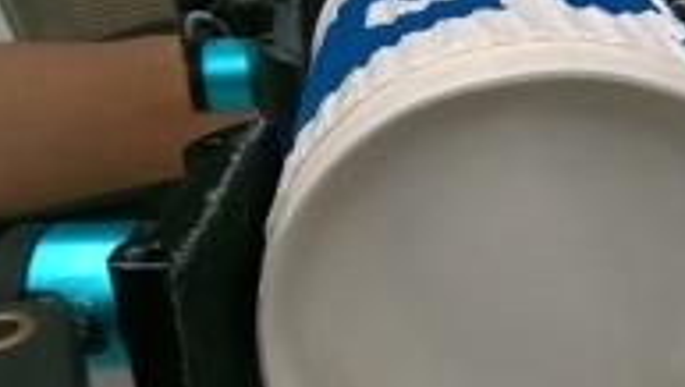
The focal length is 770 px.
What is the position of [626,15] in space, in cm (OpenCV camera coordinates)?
(2.9, -1.8, 7.5)

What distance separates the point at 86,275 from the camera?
8.5 cm

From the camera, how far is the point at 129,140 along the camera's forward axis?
38.9 centimetres

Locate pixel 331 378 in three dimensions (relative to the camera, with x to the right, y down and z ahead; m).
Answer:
(-0.001, 0.020, 0.083)

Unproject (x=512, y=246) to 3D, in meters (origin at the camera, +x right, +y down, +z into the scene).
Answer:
(0.017, 0.005, 0.074)

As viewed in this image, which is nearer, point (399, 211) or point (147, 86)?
point (399, 211)

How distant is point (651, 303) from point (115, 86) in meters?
0.344

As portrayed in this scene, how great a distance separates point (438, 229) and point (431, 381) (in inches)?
0.71

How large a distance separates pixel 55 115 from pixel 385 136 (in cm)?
34.3

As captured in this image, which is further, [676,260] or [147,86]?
[147,86]

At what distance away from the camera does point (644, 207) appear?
0.071 metres

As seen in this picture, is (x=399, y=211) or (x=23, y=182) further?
(x=23, y=182)

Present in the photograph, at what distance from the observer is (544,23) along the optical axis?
72 mm

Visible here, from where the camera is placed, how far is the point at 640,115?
6.7 cm

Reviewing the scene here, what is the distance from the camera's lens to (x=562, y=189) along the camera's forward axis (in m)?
0.071

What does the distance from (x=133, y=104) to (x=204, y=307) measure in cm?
32.0

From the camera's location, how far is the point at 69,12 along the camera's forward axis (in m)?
2.155

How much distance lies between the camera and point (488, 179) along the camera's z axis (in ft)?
0.235

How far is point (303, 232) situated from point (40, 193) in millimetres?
351

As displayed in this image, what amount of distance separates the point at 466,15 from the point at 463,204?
0.020 metres

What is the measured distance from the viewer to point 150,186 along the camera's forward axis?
406mm
